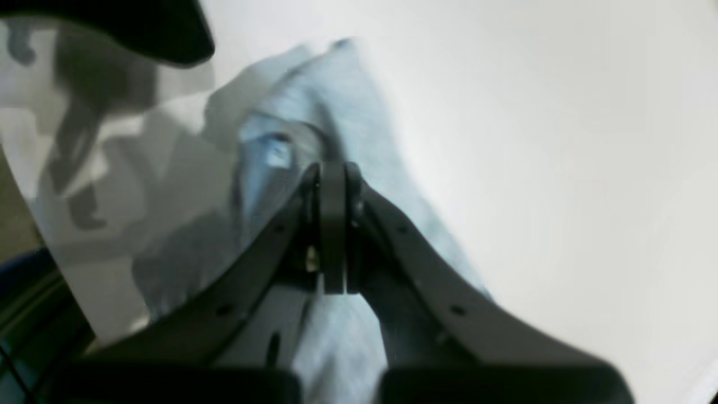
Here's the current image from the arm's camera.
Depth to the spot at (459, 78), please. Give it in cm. I'd say 19.9 cm.
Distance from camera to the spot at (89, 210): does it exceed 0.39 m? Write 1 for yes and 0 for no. 0
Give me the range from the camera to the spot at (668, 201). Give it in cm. 27.6 cm.
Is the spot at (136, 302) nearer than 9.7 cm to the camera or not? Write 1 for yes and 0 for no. 0
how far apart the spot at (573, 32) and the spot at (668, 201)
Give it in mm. My estimate is 189 mm.
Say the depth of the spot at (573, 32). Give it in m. The depth is 0.210 m.
